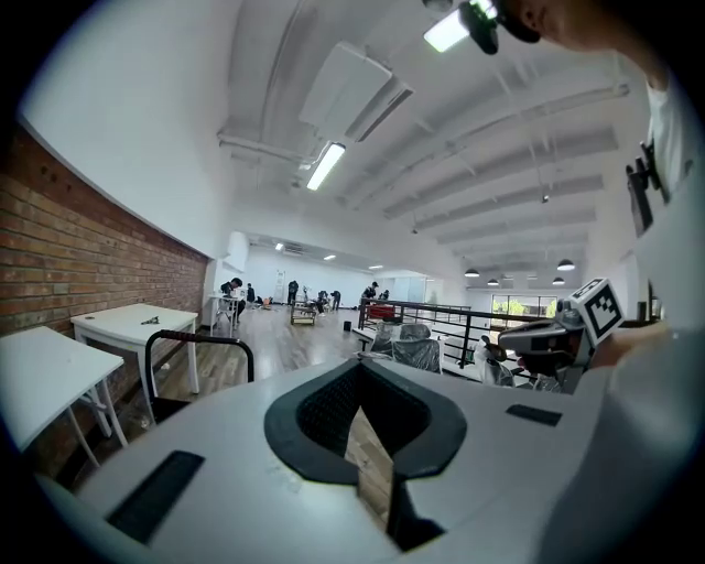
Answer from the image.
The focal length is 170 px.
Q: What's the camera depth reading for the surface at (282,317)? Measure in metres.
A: 4.91
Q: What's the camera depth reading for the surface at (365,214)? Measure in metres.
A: 4.46
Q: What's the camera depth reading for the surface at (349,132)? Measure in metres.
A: 1.47
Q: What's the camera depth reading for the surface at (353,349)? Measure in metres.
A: 3.03
